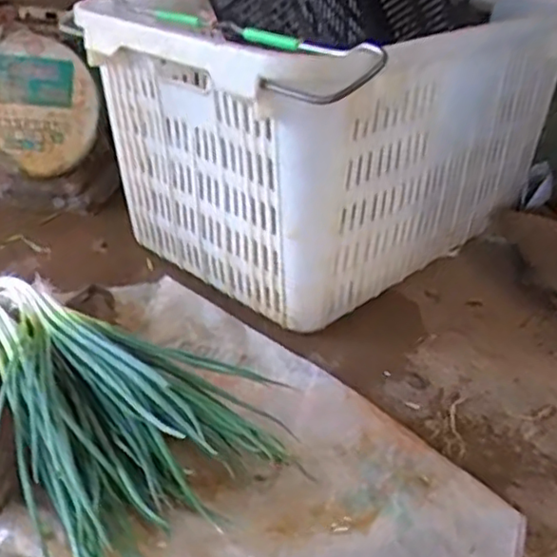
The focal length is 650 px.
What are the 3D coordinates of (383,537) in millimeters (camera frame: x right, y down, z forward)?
(99, 245, 608)

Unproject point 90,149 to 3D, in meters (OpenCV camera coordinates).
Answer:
(-0.360, -0.247, 1.259)

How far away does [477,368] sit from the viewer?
873 mm

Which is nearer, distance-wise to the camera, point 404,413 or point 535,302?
point 404,413

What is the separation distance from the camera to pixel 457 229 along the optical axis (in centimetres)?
108.9

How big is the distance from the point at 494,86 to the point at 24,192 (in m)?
0.878

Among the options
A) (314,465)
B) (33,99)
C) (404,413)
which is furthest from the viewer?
(33,99)

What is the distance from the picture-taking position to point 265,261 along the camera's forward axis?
0.852 metres

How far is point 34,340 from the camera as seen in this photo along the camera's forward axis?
29.00 inches

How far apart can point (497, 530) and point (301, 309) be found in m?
0.355

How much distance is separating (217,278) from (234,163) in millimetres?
203

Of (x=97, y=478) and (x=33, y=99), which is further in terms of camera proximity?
(x=33, y=99)

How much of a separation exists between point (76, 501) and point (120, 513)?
0.046m

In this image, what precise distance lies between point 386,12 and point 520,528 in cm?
104.6

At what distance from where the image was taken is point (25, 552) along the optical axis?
586 millimetres

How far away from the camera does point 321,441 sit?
2.327 ft

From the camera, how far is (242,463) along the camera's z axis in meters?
0.665

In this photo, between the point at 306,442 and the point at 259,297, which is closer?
the point at 306,442

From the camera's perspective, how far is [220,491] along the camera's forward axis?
0.653 metres

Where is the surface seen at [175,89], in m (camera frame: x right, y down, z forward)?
(-0.132, -0.241, 0.840)

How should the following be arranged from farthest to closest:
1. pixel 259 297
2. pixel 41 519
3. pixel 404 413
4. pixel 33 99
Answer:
pixel 33 99 > pixel 259 297 > pixel 404 413 > pixel 41 519

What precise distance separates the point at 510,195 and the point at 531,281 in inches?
8.93

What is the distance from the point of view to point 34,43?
1.162m
